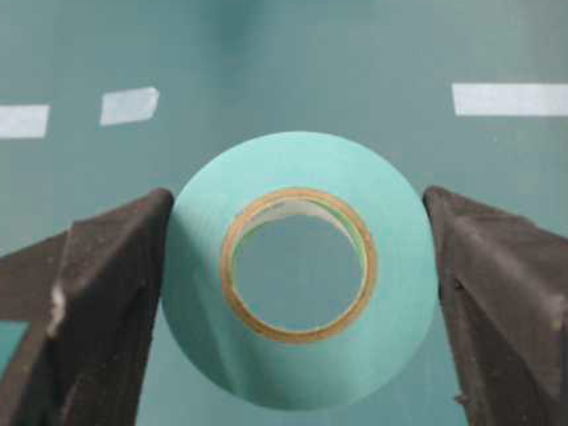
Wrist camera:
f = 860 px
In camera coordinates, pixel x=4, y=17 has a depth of 43 cm.
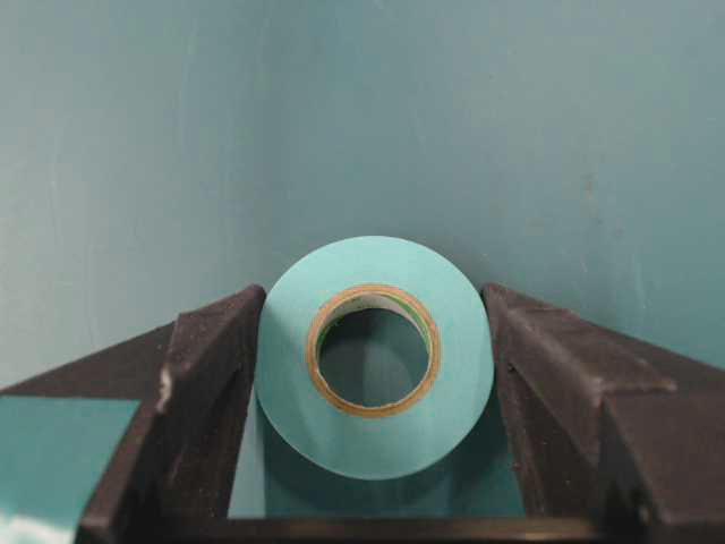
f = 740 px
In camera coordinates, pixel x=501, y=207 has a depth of 18 cm.
